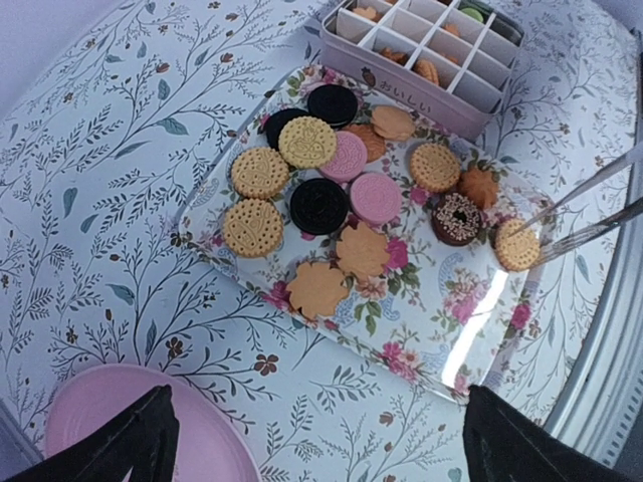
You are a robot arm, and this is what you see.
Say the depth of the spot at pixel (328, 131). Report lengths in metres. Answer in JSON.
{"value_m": 0.278}
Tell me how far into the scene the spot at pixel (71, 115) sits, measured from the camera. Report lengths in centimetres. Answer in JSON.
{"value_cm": 30.4}
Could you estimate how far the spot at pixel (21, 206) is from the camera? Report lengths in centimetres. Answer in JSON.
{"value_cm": 27.4}
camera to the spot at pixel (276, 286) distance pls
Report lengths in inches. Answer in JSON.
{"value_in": 10.4}
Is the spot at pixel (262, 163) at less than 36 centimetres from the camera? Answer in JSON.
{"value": true}
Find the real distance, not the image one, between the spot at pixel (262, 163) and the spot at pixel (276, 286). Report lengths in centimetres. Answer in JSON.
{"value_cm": 10.2}
